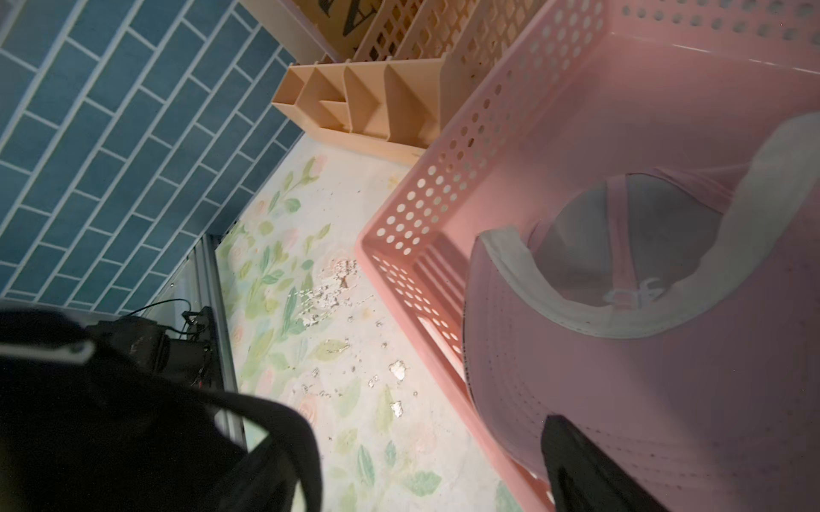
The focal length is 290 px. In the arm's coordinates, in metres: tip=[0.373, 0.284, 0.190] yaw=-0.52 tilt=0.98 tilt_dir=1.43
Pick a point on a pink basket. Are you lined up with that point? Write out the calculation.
Pink basket: pixel (628, 86)
Going straight down, the gripper lands at: (483, 418)
Gap right in the image ≈ 0.136 m
Gap up in the image ≈ 0.263 m
Image right, in the arm's axes = (cos(yaw), sin(yaw)) = (cos(-0.52), sin(-0.52)) = (0.868, -0.497)
Image up, in the arm's axes = (-sin(yaw), cos(yaw)) = (0.497, 0.868)
Move = gap right × image right + gap up × image up = 0.136 × (0.868, -0.497) + 0.263 × (0.497, 0.868) = (0.249, 0.161) m
Target = tip + move = (0.373, 0.284) + (0.249, 0.161) = (0.622, 0.445) m
Distance to move = √(0.249² + 0.161²) = 0.297 m
Lined up (within 0.02 m)? 0.297 ≥ 0.02, so no
